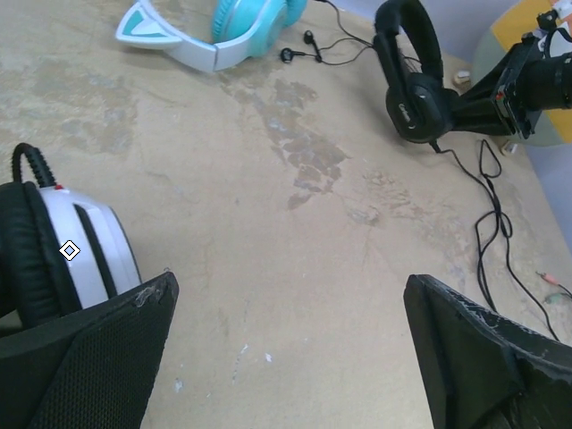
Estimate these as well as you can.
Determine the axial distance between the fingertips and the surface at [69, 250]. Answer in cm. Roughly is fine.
2
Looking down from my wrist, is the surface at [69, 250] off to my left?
Yes.
